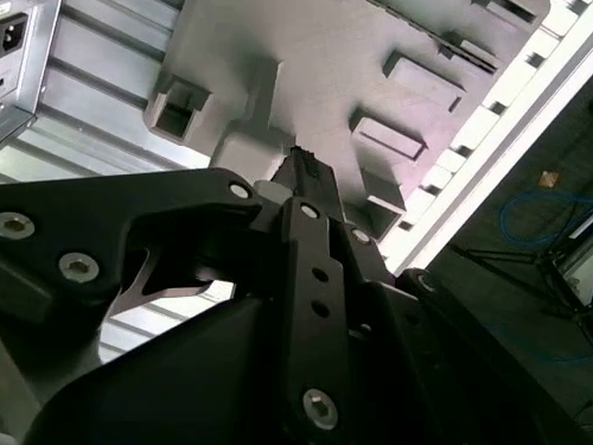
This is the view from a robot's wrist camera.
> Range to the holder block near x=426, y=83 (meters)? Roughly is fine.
Roughly 0.32 m.
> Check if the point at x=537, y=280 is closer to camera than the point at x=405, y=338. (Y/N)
N.
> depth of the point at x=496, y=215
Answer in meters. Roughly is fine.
Roughly 1.36 m.
